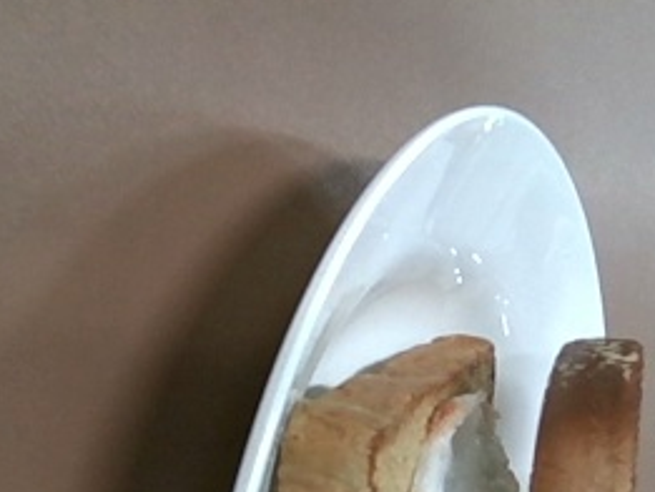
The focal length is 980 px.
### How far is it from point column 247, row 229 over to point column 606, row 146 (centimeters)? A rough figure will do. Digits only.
28

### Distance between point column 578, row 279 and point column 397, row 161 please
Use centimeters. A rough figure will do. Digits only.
13

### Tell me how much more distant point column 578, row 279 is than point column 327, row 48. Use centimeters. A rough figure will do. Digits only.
6

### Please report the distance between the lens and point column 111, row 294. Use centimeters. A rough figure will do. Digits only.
16

